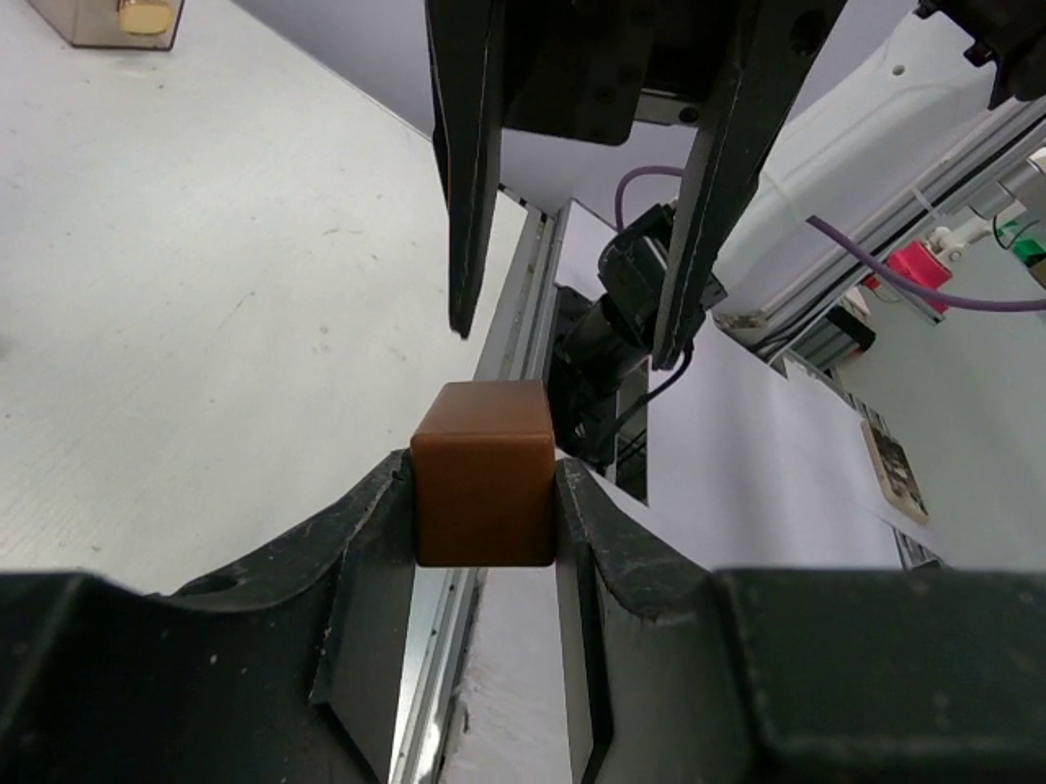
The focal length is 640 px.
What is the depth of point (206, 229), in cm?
41.1
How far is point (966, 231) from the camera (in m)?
1.311
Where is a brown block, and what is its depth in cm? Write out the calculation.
Position in the image: (484, 440)
Opposite edges: (414, 473), (553, 473)
Apparent size = 553 − 414 = 139 px
Real size ≈ 2.9 cm
Distance = focal length × real size / apparent size = 640 × 2.9 / 139 = 13.4 cm
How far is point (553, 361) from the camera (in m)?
0.534
